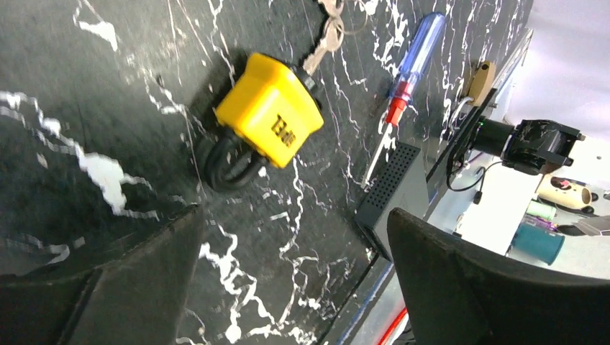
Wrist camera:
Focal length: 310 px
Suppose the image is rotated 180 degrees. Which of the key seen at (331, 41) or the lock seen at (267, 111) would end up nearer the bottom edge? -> The key.
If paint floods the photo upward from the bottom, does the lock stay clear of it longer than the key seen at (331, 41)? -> No.
